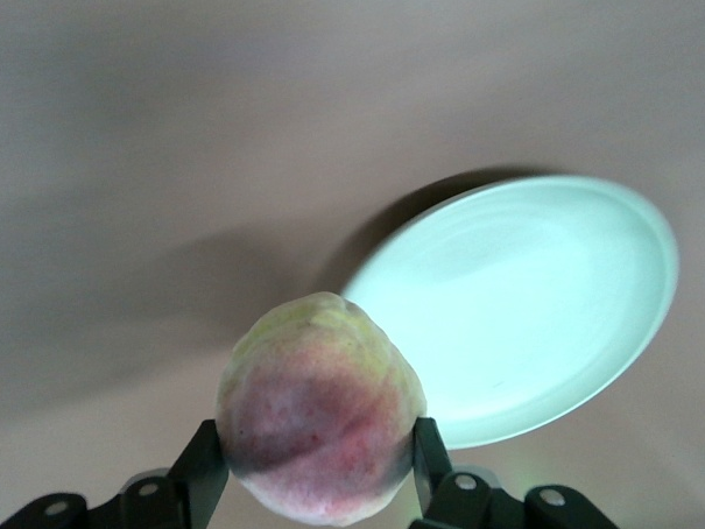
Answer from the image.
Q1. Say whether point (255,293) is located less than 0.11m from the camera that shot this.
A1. no

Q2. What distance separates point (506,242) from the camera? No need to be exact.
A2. 0.27m

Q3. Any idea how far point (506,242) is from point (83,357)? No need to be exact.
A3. 0.27m

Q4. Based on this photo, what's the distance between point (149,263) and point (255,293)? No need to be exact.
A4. 0.06m

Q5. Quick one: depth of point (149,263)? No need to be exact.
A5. 0.25m

